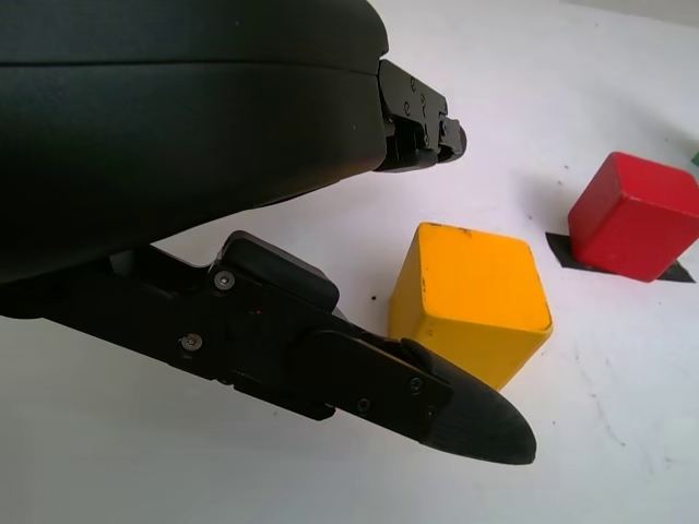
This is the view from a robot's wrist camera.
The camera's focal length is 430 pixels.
Between the point at (271, 20) and the point at (404, 223), the one closer to the camera is the point at (271, 20).
Depth comparison of the point at (324, 120) and the point at (658, 472): the farther is the point at (658, 472).
The image puts the point at (151, 373) at a depth of 16.1 cm.
